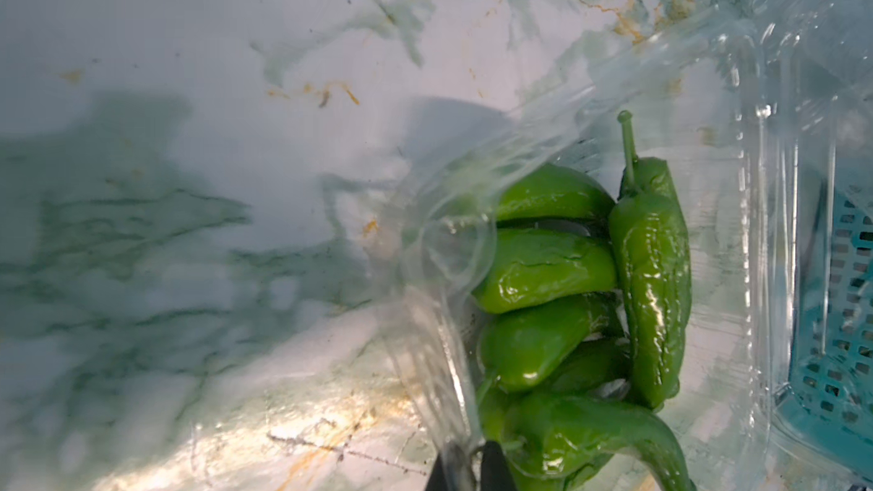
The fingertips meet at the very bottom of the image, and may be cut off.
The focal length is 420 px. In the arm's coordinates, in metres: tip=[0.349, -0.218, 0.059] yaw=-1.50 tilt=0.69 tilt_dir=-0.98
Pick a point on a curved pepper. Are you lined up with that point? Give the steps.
Curved pepper: at (547, 265)
Where the gripper would land if lowered vertically: (376, 379)
Gap right in the image ≈ 0.044 m
Gap up in the image ≈ 0.035 m
Image right, in the arm's axes = (cos(yaw), sin(yaw)) = (cos(-1.50), sin(-1.50)) = (0.071, -0.997)
Image up, in the arm's axes = (-sin(yaw), cos(yaw)) = (0.997, 0.071)
Move = gap right × image right + gap up × image up = 0.044 × (0.071, -0.997) + 0.035 × (0.997, 0.071) = (0.038, -0.041) m
Goal = tip + move = (0.349, -0.218) + (0.038, -0.041) = (0.387, -0.259) m
Distance to move = √(0.038² + (-0.041)²) = 0.056 m
Lined up (within 0.02 m)? 0.056 ≥ 0.02, so no
